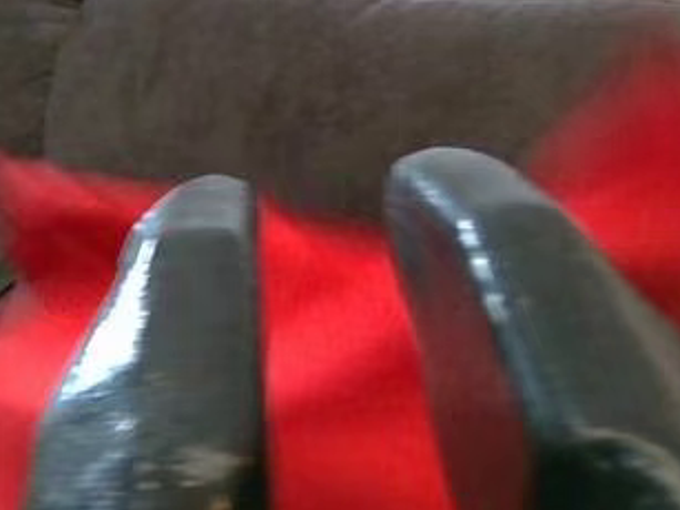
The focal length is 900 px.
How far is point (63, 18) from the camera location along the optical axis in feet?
2.323

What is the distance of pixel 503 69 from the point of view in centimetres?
50.1

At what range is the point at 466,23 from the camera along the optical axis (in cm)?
51.5

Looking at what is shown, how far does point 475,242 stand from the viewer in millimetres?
78

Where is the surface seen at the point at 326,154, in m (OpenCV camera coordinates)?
(-0.010, -0.061, 0.547)

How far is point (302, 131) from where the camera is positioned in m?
0.553

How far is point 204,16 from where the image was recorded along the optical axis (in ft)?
1.959

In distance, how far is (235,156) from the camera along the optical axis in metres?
0.581

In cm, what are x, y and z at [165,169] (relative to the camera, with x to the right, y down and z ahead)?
(-12.4, -6.0, 62.2)

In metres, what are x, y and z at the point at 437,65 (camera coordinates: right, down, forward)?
(0.053, -0.107, 0.515)

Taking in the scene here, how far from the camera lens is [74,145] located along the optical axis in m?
0.696

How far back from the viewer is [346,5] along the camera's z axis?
549 millimetres
